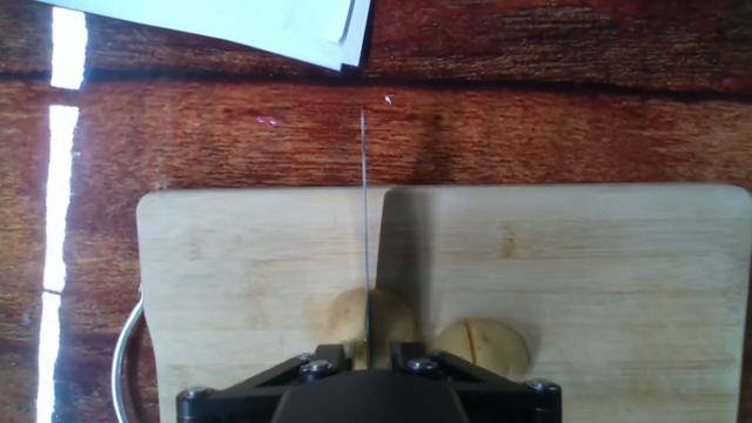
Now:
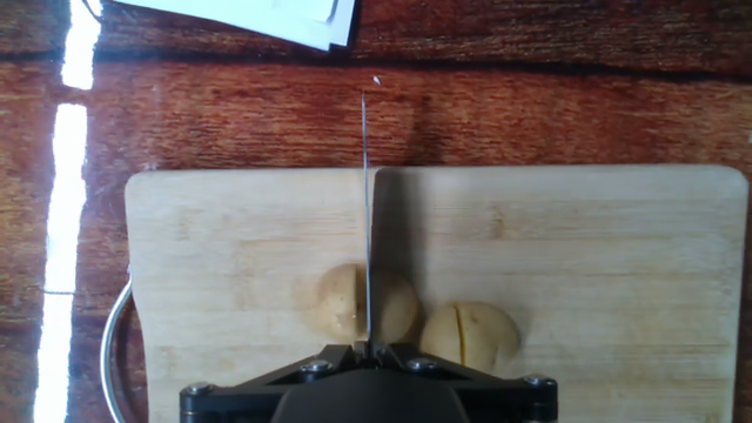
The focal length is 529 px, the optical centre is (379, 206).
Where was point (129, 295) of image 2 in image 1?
[141, 313]
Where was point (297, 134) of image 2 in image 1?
[309, 153]
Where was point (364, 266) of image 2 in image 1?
[374, 283]
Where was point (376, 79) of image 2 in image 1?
[387, 98]
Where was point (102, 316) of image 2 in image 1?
[113, 334]
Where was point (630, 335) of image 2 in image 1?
[638, 351]
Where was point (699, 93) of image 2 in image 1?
[707, 112]
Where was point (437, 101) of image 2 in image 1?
[448, 120]
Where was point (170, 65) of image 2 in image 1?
[182, 84]
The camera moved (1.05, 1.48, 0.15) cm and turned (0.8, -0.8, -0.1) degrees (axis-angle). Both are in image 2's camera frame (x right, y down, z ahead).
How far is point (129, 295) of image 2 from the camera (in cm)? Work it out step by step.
In image 1: (141, 313)
Lens distortion: small
Corrected for the turn = (141, 313) rotated by (-0.8, 0.8, 0.1) degrees = (149, 320)
Disparity in y = 320 - 295 = 25 px
Pixels from centre = 320 - 206 = 114 px
Depth = (focal length · move down - pixels from centre · move ahead) / disparity = (529 · 1.48 - 114 · 0.15) / 25 = (782.92 - 17.1) / 25 = 765.82 / 25 = 30.6 cm
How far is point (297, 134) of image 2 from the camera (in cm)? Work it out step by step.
In image 1: (309, 153)
Lens distortion: small
Corrected for the turn = (309, 153) rotated by (-0.8, 0.8, 0.1) degrees = (317, 160)
Disparity in y = 160 - 134 = 26 px
Pixels from centre = 160 - 206 = -46 px
Depth = (focal length · move down - pixels from centre · move ahead) / disparity = (529 · 1.48 - (-46) · 0.15) / 26 = (782.92 - (-6.9)) / 26 = 789.82 / 26 = 30.4 cm
